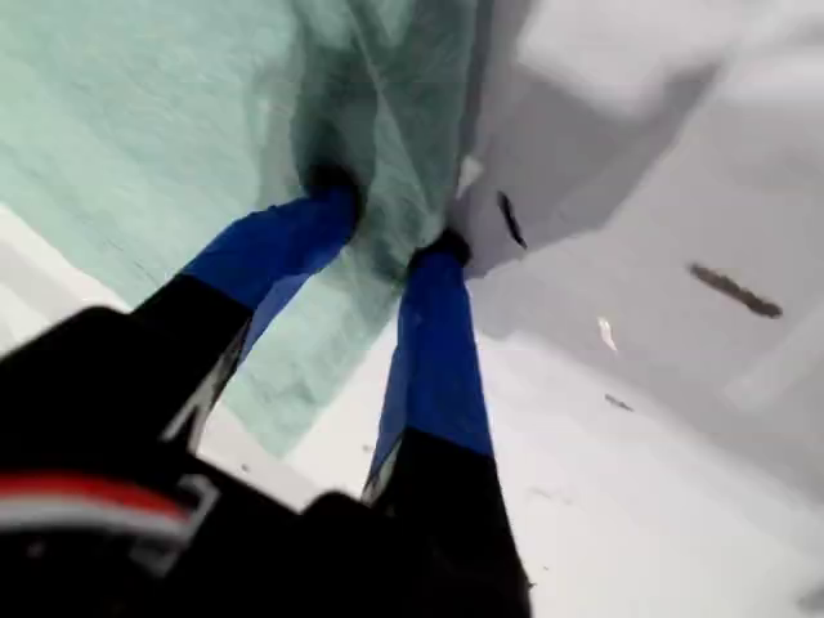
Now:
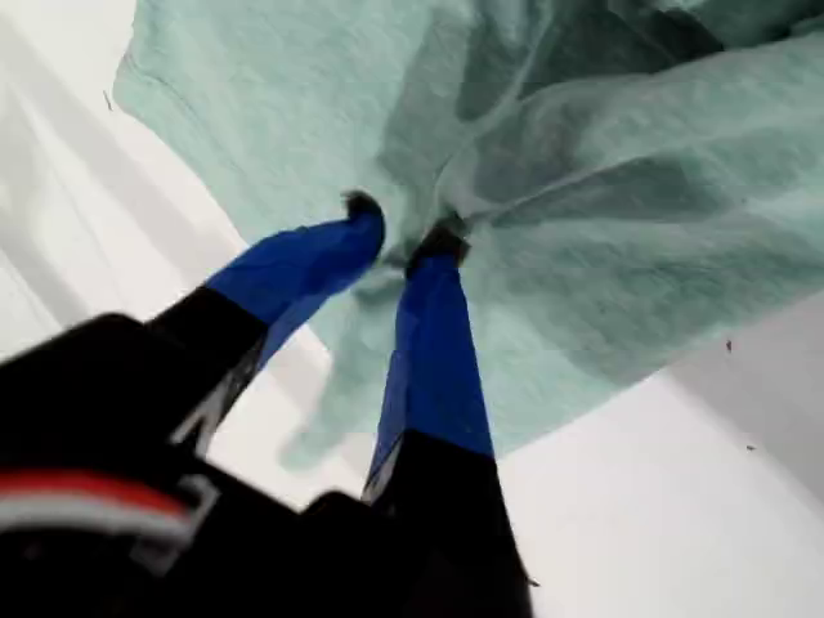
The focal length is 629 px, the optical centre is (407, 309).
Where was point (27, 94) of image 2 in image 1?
out of view
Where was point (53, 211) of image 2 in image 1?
out of view
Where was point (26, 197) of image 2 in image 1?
out of view
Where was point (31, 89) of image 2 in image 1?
out of view
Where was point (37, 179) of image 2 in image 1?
out of view
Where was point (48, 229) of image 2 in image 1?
out of view
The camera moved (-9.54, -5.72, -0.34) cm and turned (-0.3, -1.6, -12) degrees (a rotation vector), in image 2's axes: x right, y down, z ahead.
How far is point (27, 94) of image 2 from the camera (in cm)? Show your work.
Match in image 1: out of view, so can't triangulate
Depth ≈ 36.5 cm
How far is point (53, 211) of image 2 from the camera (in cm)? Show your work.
Match in image 1: out of view, so can't triangulate
Depth ≈ 42.0 cm
